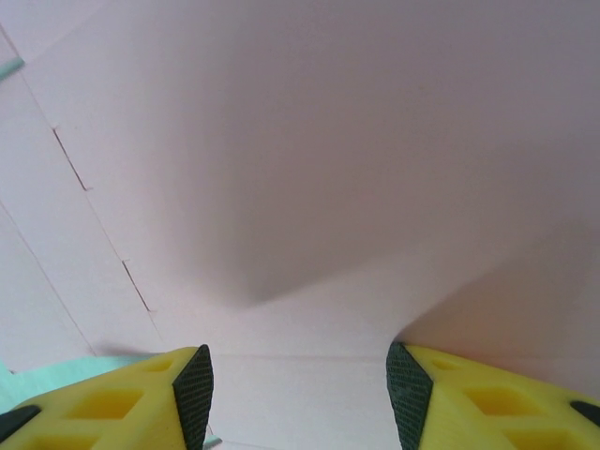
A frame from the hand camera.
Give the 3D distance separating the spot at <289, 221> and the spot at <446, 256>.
1.5 inches
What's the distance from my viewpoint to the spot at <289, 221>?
3.6 inches
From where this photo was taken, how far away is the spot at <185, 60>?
3.4 inches
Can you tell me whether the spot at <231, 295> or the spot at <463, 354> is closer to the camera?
The spot at <463, 354>
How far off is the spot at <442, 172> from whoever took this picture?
2.8 inches
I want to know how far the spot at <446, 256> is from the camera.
3.1 inches
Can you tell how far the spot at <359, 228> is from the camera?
3.3 inches
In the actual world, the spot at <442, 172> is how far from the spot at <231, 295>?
2.7 inches
